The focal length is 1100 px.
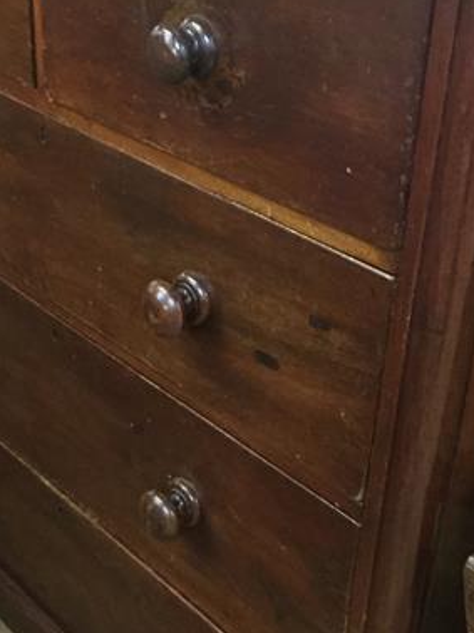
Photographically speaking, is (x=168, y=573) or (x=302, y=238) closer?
(x=302, y=238)

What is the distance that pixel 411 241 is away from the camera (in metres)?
0.68

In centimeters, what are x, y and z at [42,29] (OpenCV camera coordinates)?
(-16, -23, 90)

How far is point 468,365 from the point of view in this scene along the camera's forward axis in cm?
73

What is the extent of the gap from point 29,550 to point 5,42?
61cm

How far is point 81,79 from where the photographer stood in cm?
88

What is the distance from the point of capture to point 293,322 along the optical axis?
2.57 ft

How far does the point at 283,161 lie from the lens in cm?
73

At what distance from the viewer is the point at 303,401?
80 centimetres

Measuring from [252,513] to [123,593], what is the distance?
30 cm

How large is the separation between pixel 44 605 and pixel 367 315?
76 centimetres

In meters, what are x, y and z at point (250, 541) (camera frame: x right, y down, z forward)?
(0.01, 0.19, 0.92)

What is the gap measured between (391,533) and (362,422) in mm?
88

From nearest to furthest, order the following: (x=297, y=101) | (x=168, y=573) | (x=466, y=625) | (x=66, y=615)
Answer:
(x=297, y=101)
(x=466, y=625)
(x=168, y=573)
(x=66, y=615)

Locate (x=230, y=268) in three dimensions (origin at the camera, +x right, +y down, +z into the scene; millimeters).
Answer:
(-5, -35, 817)

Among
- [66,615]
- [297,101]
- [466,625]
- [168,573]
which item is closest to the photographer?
[297,101]

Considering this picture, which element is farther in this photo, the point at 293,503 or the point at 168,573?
the point at 168,573

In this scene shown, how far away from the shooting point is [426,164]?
653 mm

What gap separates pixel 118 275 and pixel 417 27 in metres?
0.39

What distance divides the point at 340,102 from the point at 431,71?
7 cm

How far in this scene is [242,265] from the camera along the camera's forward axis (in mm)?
806

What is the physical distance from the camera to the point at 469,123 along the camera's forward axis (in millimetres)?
630
